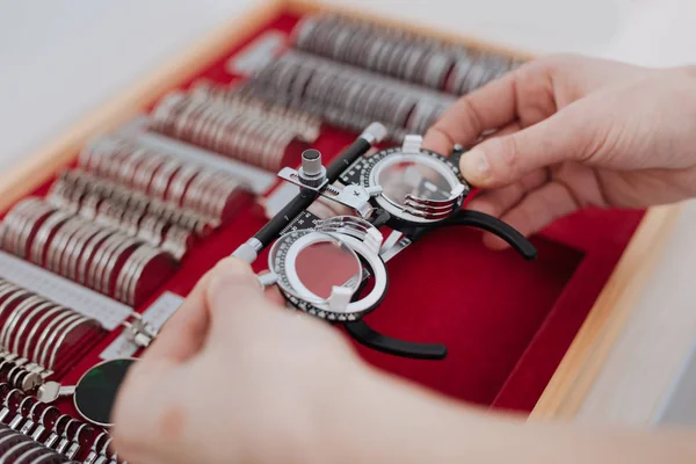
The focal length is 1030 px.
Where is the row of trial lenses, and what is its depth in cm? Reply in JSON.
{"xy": [399, 53], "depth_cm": 75.0}
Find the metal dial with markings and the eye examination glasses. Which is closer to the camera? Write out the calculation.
Metal dial with markings: at (411, 181), depth ≈ 52.9 cm
Eye examination glasses: at (356, 241), depth ≈ 47.3 cm
Compare the depths: 47.3 < 52.9
Closer to the camera: eye examination glasses
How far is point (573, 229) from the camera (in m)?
0.635
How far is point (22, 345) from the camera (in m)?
0.545
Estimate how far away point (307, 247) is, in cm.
47.0
